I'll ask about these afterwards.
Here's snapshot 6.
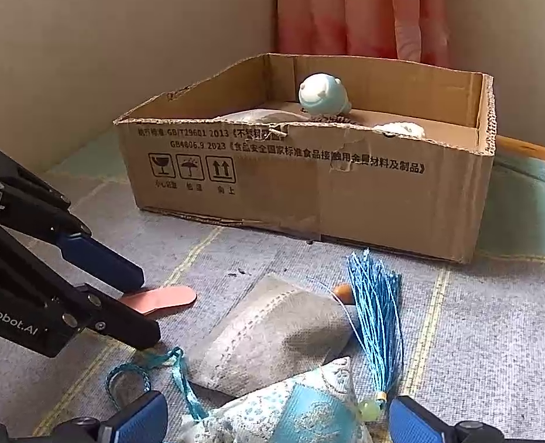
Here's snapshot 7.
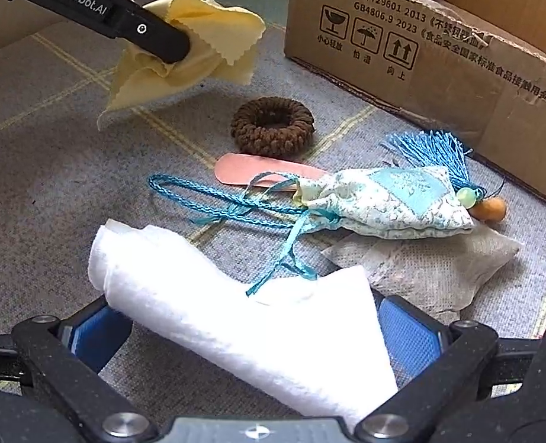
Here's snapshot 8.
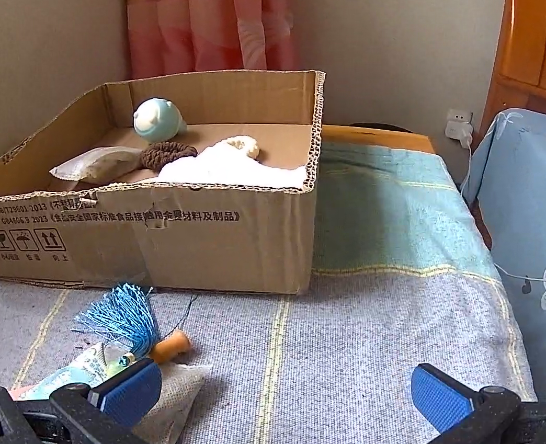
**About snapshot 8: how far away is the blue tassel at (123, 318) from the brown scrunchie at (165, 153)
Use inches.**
5.9 inches

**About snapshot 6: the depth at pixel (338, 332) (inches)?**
7.8 inches

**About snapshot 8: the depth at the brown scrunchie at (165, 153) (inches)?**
12.4 inches

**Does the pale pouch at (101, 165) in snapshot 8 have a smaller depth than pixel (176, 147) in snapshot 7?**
nope

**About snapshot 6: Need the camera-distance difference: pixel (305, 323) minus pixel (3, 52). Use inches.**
-6.7 inches

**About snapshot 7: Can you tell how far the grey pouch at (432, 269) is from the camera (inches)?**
6.8 inches

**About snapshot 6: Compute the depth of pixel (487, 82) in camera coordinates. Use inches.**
14.3 inches

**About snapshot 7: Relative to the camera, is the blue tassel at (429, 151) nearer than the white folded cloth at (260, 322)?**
nope

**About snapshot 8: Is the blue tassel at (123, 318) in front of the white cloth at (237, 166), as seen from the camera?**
yep

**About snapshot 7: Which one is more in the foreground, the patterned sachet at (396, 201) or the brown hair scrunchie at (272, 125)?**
the patterned sachet

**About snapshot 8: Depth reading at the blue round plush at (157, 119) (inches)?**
13.8 inches

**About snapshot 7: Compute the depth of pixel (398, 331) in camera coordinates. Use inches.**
4.6 inches

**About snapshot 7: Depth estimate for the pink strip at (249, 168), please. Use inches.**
8.7 inches

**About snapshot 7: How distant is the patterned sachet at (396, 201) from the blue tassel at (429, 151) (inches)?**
3.6 inches

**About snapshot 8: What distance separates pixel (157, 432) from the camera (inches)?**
6.0 inches

